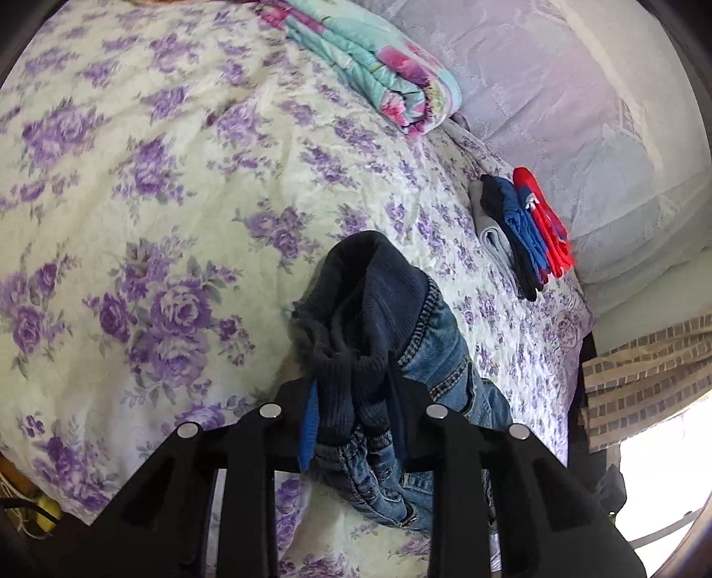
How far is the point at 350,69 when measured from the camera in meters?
0.342

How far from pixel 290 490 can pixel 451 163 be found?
2.246 ft

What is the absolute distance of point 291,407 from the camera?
0.264 feet

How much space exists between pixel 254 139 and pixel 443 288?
0.254m

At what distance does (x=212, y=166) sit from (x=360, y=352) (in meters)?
0.144

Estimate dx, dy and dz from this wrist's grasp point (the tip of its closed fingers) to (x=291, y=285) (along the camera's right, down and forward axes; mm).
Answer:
(-35, -39, 22)

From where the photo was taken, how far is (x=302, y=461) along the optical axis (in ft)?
0.211

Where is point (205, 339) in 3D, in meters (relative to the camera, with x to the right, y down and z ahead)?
(-0.066, 0.021, 0.109)

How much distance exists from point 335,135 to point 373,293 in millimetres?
213

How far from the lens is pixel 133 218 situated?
100mm

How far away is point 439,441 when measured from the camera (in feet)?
0.217

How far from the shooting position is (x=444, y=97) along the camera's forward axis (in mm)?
390

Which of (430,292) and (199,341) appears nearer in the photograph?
(199,341)

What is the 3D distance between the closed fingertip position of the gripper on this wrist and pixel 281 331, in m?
0.040

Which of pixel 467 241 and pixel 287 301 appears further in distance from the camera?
pixel 467 241

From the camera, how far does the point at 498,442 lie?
2.50 inches

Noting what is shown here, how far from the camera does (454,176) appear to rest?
1.782ft

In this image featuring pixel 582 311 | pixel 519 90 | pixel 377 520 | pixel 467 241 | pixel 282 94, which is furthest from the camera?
pixel 582 311

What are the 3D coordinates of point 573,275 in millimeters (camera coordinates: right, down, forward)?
(838, -64, 787)

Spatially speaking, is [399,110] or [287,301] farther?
[399,110]

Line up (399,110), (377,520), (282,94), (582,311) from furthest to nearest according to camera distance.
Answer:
(582,311) > (399,110) > (282,94) > (377,520)

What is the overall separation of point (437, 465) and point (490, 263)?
0.489 m

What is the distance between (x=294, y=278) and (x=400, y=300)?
0.063 m

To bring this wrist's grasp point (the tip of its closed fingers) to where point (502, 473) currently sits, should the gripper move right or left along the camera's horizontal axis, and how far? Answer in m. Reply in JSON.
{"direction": "right", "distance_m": 0.042}

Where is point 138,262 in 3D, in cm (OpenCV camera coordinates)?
(-9.8, -1.4, 9.7)

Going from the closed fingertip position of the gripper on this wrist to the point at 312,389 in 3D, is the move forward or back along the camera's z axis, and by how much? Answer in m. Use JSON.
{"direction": "back", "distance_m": 0.037}

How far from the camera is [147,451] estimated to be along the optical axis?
0.073 metres
